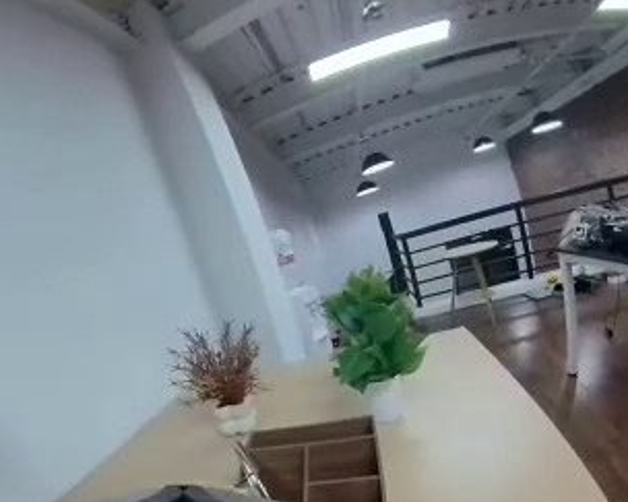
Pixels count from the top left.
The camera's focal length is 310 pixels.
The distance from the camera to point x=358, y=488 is 0.33 m.
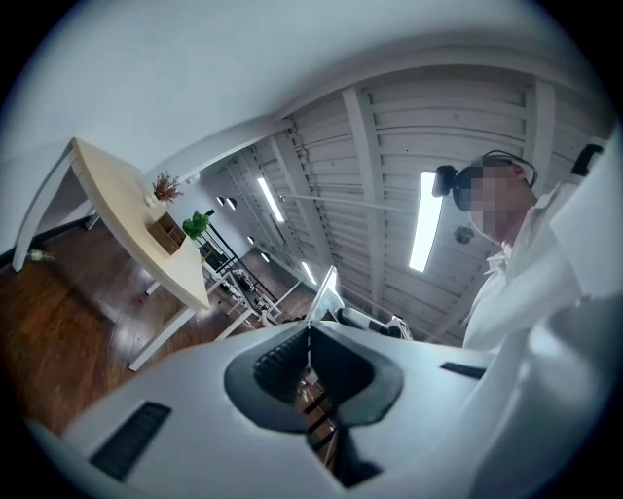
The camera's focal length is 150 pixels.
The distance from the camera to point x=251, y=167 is 3.65 m.
